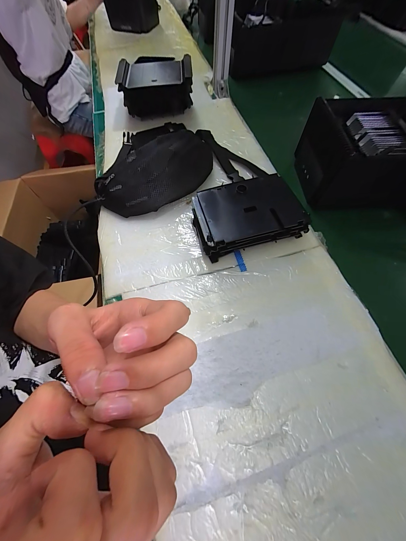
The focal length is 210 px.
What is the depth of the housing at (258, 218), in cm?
40.9
